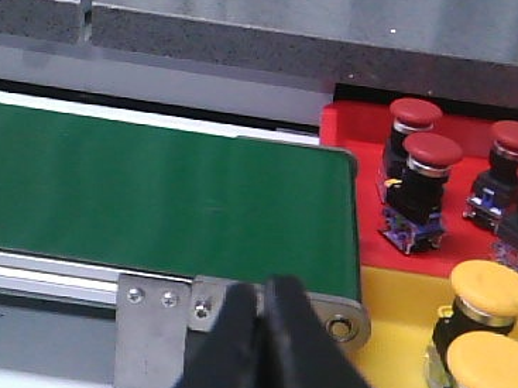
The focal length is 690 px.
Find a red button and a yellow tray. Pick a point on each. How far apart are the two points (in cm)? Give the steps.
Red button: at (432, 150), depth ≈ 44.2 cm
Yellow tray: at (404, 301), depth ≈ 40.3 cm
Gap in the image plane ≈ 9.1 cm
Depth gap = 44.2 - 40.3 = 3.9 cm
Distance = √(gap in the image plane² + depth gap²) = √(9.1² + 3.9²) = 9.9 cm
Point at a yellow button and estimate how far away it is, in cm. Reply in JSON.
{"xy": [491, 366], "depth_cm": 27.3}
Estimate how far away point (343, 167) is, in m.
0.43
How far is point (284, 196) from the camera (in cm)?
38.8
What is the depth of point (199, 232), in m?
0.34
